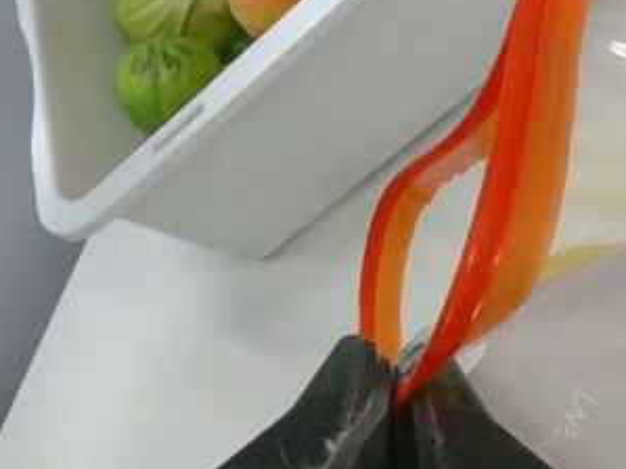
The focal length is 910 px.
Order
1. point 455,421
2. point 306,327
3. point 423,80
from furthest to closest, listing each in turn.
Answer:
point 306,327 > point 423,80 > point 455,421

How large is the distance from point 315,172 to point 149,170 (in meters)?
0.106

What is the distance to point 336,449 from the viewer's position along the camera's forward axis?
9.6 cm

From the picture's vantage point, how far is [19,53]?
746mm

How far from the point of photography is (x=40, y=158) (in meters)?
0.546

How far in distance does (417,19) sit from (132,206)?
184 mm

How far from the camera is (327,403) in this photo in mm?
114

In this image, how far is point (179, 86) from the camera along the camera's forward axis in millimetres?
611

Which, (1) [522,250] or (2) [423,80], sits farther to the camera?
(2) [423,80]

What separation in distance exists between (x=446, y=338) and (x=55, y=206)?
1.409 ft

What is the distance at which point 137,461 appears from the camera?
0.619m

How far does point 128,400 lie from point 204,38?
265 millimetres

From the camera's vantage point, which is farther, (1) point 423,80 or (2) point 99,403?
(2) point 99,403

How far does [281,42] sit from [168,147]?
8.2cm

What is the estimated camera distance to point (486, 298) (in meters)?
0.112

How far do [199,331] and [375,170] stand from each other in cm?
16.8

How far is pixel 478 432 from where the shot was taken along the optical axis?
0.100 m

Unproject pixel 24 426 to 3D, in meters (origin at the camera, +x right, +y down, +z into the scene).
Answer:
(-0.221, 0.149, 0.723)

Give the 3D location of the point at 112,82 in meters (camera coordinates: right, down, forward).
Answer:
(-0.136, -0.104, 0.642)

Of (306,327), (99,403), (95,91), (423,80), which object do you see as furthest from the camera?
(99,403)

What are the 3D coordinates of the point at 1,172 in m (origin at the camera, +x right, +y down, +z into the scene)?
(-0.246, -0.049, 0.750)

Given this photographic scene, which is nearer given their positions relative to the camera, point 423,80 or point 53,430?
point 423,80

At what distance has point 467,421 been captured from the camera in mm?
105
